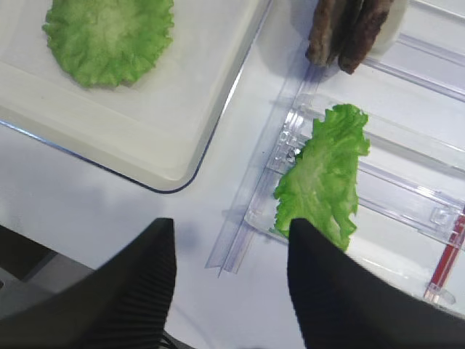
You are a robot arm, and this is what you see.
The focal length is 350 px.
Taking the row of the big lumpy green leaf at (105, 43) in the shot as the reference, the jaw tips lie below it.
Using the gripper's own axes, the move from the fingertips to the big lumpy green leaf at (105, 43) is 0.110 m left, 0.051 m up and 0.224 m forward.
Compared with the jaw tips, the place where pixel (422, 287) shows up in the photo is lower.
